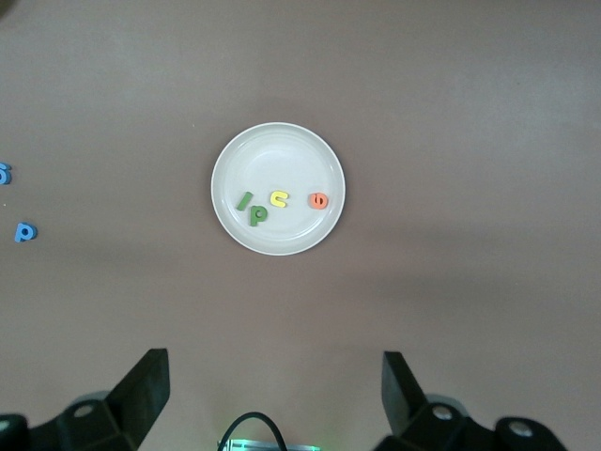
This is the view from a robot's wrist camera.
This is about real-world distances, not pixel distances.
Between the spot at column 499, row 66 and the spot at column 300, row 25, what's the distance? Round it.
Answer: 0.29 metres
Between the spot at column 77, row 332 and the spot at column 33, row 148, what's the distance? Round it.
Answer: 0.31 metres
Between the spot at column 17, row 29 and the spot at column 439, row 231, what's the distance? Round it.
Answer: 0.69 metres
